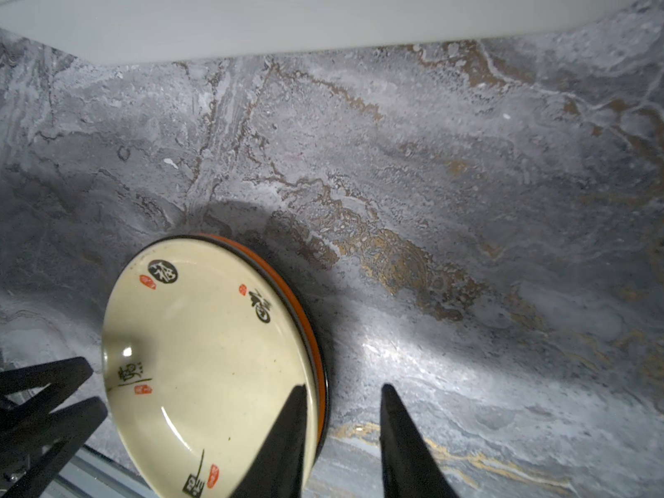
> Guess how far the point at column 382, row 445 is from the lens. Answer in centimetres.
About 9.6 centimetres
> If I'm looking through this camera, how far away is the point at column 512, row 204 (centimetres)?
About 12.0 centimetres
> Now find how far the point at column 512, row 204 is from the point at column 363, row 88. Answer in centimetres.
About 9.0 centimetres
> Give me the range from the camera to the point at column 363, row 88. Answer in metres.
About 0.142 metres
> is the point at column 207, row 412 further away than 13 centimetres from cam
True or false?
True
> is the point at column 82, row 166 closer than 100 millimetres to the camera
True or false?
False
